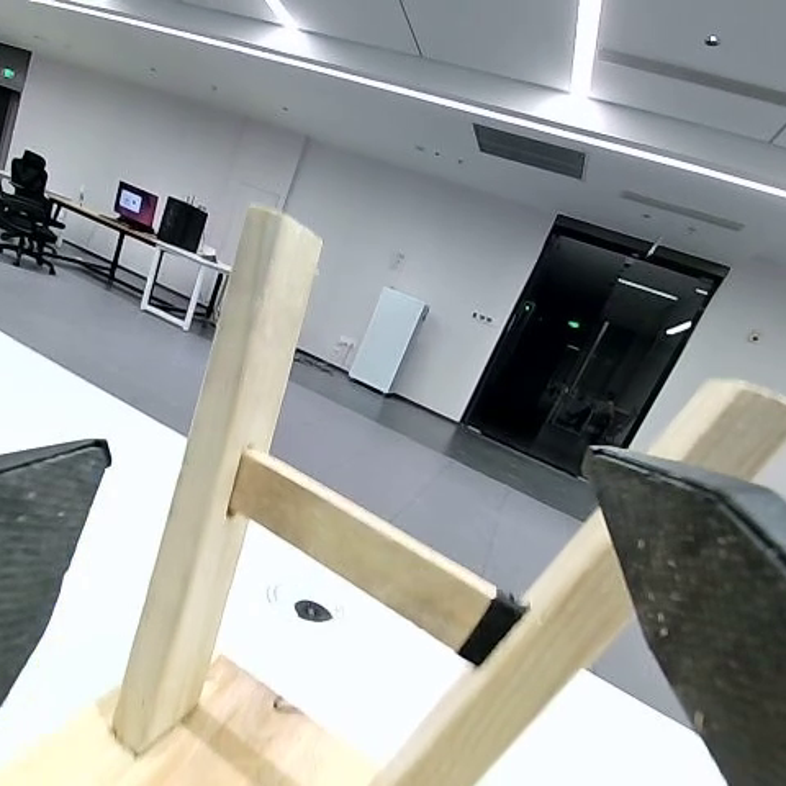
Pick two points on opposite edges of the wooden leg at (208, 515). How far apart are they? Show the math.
Actual span ≈ 21.3 cm
Endpoints: (147, 748), (288, 218)
Apparent span = √((288 - 147)² + (748 - 218)²) = 548 px
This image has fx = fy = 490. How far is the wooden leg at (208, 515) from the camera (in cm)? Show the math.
Depth = focal length × actual span / apparent span = 490 × 21.3 / 548 = 19.0 cm
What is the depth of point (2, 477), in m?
0.067
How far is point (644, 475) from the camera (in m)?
0.079
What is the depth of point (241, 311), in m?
0.185
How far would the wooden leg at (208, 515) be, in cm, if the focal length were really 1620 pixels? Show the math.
Depth = focal length × actual span / apparent span = 1620 × 21.3 / 548 = 63.0 cm
